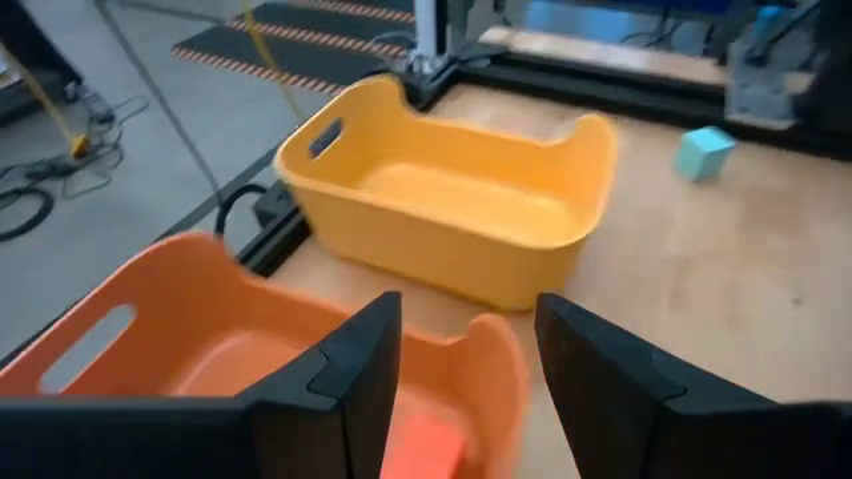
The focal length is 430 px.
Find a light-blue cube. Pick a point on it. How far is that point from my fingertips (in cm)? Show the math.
Where the fingertips would meet: at (469, 319), depth ~ 11.0 cm
Light-blue cube: at (708, 144), depth ~ 35.6 cm
Forward = object depth - fingertip depth = 35.6 - 11.0 = 24.6 cm
Right of the fingertips ~ 22.2 cm
Down from the fingertips ~ -10.2 cm
Straight-line distance = sqrt(forward**2 + right**2 + down**2) = sqrt(24.6**2 + 22.2**2 + (-10.2)**2) = 34.7 cm
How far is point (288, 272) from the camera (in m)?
0.313
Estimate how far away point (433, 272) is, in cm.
27.8
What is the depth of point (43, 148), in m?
1.981
